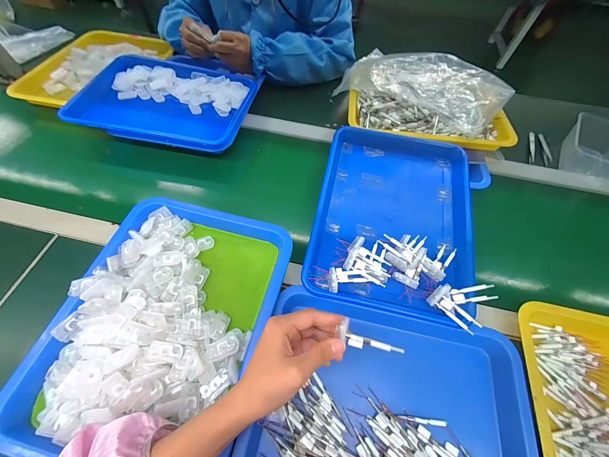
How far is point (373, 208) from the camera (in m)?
0.418
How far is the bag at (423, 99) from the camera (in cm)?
58.1
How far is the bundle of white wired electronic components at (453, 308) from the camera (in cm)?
36.8
